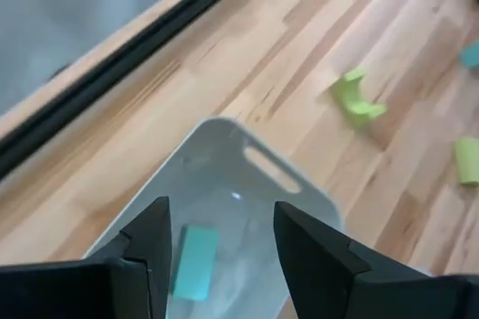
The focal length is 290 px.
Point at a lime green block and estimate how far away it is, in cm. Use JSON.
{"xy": [469, 149], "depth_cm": 37.6}
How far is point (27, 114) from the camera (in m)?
0.257
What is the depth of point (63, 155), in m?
0.266
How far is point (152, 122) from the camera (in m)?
0.295
